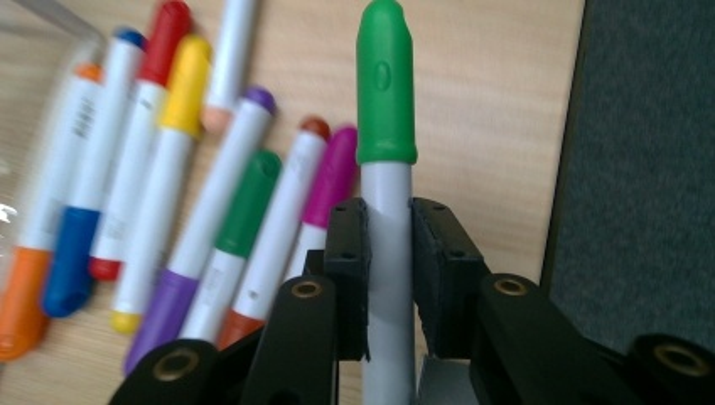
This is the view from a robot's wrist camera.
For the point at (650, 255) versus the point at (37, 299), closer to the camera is the point at (37, 299).
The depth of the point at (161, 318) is 5.9 inches.
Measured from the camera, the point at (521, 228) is 6.4 inches away.
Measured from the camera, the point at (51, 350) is 6.4 inches away.
